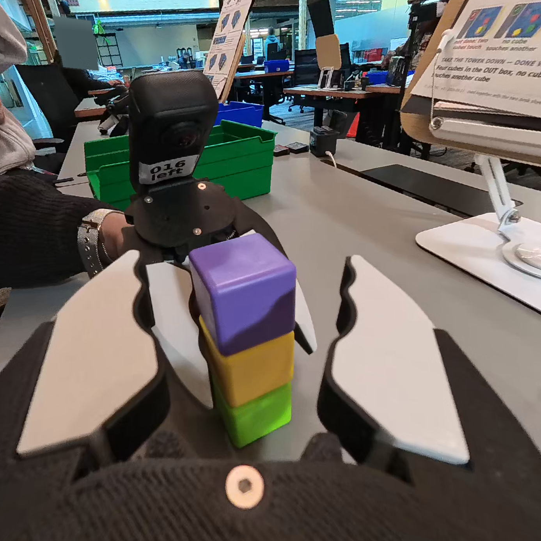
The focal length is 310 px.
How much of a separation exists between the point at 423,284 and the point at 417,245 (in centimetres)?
8.3

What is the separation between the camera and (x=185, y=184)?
0.228 meters

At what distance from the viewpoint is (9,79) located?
4.285 meters

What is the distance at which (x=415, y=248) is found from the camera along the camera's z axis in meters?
0.397

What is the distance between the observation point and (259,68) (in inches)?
186.29

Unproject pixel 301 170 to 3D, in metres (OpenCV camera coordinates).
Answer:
(0.063, -0.213, 0.676)

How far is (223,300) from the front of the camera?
0.431 ft

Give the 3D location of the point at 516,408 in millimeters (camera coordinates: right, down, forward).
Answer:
(162, 92, 223)

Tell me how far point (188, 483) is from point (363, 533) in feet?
0.089

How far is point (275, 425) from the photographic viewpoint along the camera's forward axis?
200mm

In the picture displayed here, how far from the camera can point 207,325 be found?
0.159m

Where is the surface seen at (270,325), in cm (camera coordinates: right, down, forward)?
(-0.1, 2.6, 15.2)

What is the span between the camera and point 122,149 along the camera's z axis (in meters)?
0.577

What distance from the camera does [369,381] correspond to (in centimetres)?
7.5

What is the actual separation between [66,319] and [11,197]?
278 millimetres

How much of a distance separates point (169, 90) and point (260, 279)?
10.4cm

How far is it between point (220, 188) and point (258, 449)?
18.1 cm
